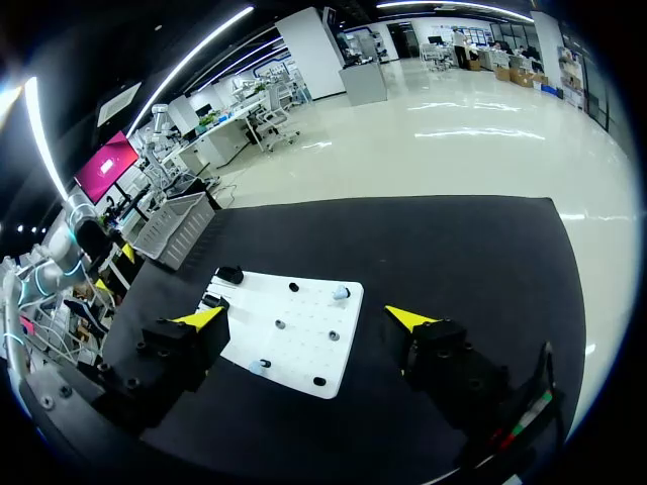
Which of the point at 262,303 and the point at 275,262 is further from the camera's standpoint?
the point at 275,262

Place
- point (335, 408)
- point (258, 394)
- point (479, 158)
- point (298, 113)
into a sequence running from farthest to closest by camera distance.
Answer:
1. point (298, 113)
2. point (479, 158)
3. point (258, 394)
4. point (335, 408)

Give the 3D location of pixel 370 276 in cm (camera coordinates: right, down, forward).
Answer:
(8.2, 5.6, 28.8)

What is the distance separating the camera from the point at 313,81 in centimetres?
384.6

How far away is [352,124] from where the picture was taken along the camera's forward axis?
2.616 meters

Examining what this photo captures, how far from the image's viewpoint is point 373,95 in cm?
294.9

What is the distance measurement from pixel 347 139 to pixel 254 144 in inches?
81.85

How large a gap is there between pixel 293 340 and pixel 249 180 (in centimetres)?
256.0

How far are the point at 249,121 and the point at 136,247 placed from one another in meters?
2.995

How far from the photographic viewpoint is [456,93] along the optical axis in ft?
7.926

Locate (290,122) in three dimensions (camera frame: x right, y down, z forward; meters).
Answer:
(-0.412, -2.220, 3.752)

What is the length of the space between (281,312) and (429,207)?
0.964 ft

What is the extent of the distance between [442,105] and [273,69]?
4.459 metres

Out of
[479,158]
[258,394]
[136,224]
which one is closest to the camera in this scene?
[258,394]

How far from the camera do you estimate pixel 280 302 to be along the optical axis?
1.016ft

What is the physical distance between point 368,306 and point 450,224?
183 millimetres

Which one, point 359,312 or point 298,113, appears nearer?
point 359,312

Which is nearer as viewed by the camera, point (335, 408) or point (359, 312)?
point (335, 408)

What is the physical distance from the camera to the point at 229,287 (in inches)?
14.51

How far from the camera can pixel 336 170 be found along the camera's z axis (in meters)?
1.959

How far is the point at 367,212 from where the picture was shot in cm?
37.2

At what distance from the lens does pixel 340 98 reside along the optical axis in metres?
3.943

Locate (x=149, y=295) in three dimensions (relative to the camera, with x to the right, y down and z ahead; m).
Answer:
(-0.480, 0.175, 0.479)
